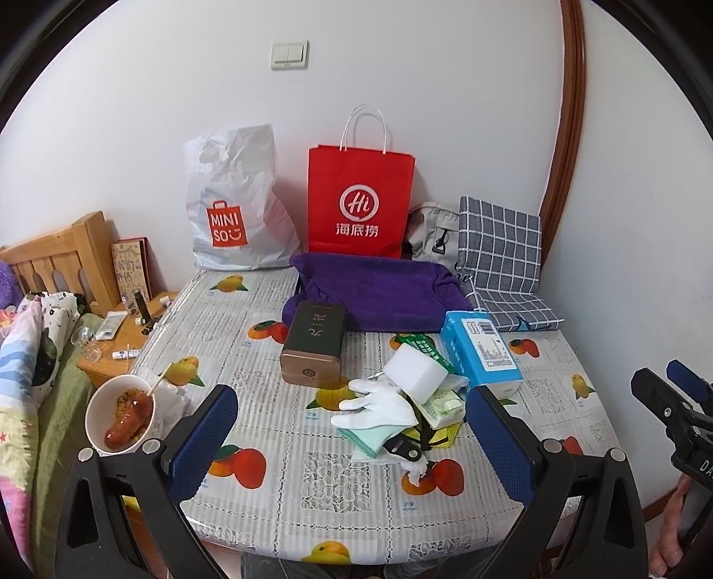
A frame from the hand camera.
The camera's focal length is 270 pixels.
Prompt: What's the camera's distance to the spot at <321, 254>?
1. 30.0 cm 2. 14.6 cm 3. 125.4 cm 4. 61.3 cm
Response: 4

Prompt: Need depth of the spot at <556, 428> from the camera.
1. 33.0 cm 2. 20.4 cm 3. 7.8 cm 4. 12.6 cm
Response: 1

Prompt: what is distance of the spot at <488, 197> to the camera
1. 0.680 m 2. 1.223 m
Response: 1

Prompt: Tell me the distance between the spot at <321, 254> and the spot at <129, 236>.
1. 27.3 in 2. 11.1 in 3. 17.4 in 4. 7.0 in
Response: 1

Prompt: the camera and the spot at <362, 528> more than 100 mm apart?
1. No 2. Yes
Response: 2

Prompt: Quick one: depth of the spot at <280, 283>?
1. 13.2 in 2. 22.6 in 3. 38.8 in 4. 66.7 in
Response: 2

